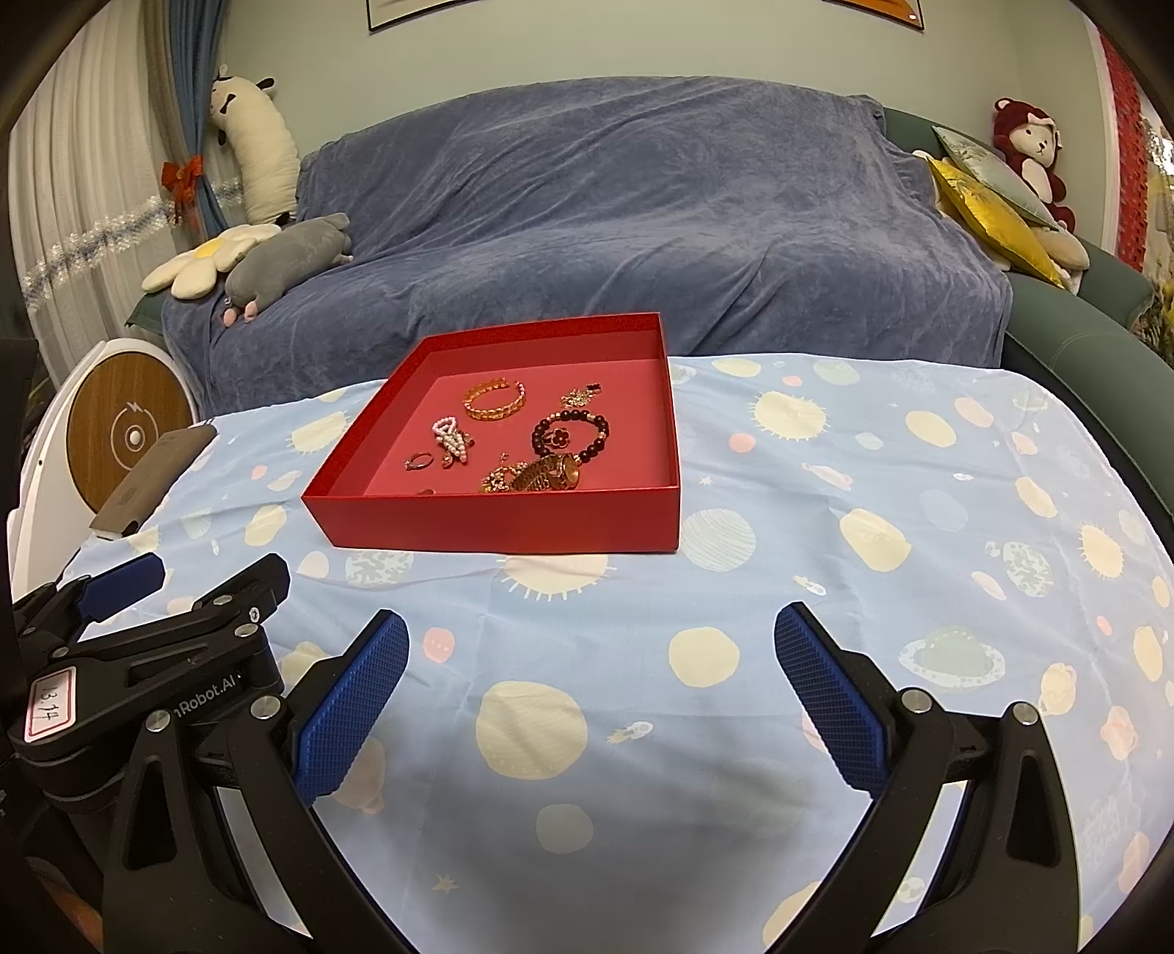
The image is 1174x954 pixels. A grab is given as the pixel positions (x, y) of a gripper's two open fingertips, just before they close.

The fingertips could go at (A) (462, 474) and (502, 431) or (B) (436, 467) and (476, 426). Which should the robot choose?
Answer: B

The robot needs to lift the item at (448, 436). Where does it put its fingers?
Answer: [[419, 463], [486, 423]]

